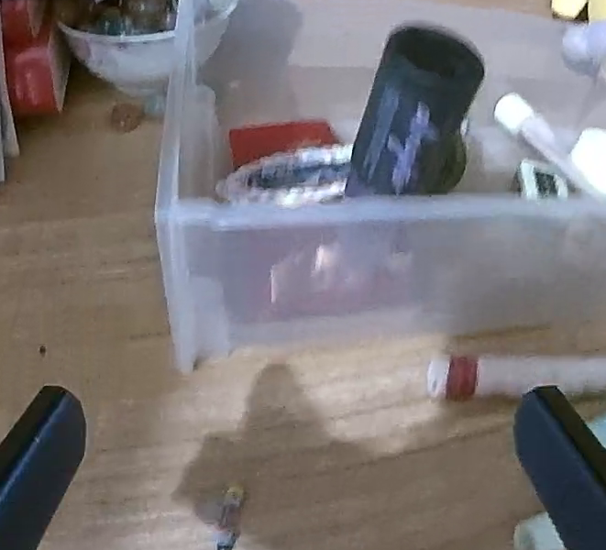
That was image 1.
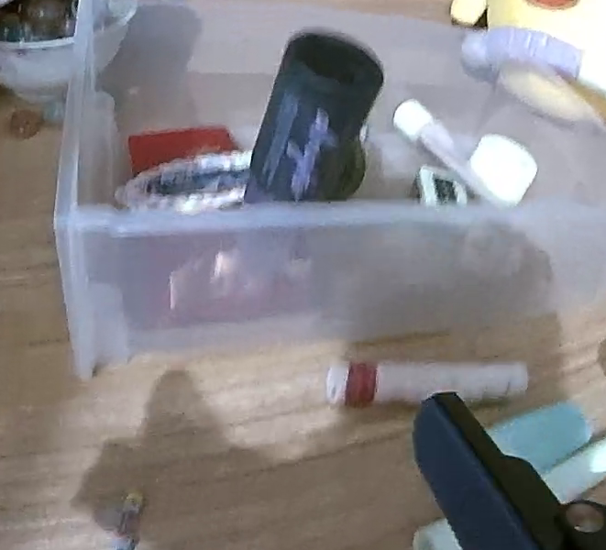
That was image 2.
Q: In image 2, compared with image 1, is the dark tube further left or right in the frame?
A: Left
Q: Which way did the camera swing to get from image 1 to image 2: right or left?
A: Right
